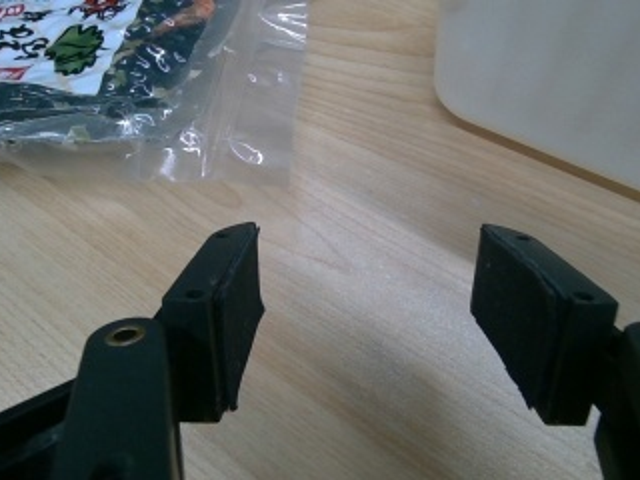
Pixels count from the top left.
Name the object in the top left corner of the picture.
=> A clear plastic food packet
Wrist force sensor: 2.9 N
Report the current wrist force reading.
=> The wrist force sensor reads 2.9 N.
Using depth, how far is the point seen at (607, 95) from the packet seen at (77, 69)? Tell me briefly.
=> Looks like 7.9 inches.
What's the z-distance of the spot at (397, 415) from the camera? Tell me briefly.
=> It's roughly 4.8 inches from the lens.
what is distance of the point seen at (607, 95) to the camera
Tell me briefly.
=> It's about 5.1 inches away.
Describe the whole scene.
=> Two black gripper fingers reach in from the lower left and right over a light wood-grain surface. A clear plastic packet with dark contents and a printed label lies at the top left, and part of a whitish object with a rounded corner shows at the top right. The surface between the fingers is empty.
Check which of the spot at (597, 221) and the packet seen at (77, 69) is farther from the camera. Tell me briefly.
=> The packet seen at (77, 69), I'd say.
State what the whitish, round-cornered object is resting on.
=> The whitish object is on a light wood-grain surface.
